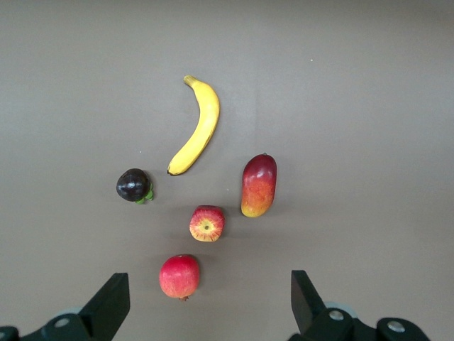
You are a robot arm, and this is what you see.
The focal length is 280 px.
**How much is the width of the small dark purple fruit seen at (135, 186)? Reply in plain English.**
Roughly 6.4 cm.

**Estimate how far from the lens the apple seen at (207, 223) is. Reply in plain English.**
Close to 49.5 cm.

**How much is the width of the apple seen at (207, 223)? Reply in plain English.**
Something like 6.3 cm.

**From this photo, how wide is the red-and-yellow mango-like fruit seen at (260, 170)? Reply in plain English.**
It measures about 6.1 cm.

**real length of the red-and-yellow mango-like fruit seen at (260, 170)? Reply in plain English.**
Looks like 11.6 cm.

